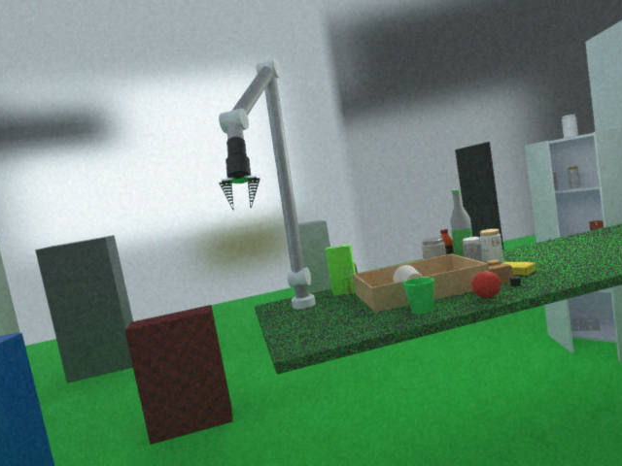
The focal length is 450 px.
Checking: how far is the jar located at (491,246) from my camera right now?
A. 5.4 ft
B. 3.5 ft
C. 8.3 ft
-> A. 5.4 ft
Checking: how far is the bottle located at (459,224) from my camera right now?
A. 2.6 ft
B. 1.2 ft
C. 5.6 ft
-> C. 5.6 ft
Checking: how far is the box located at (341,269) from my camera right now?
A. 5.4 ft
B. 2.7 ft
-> A. 5.4 ft
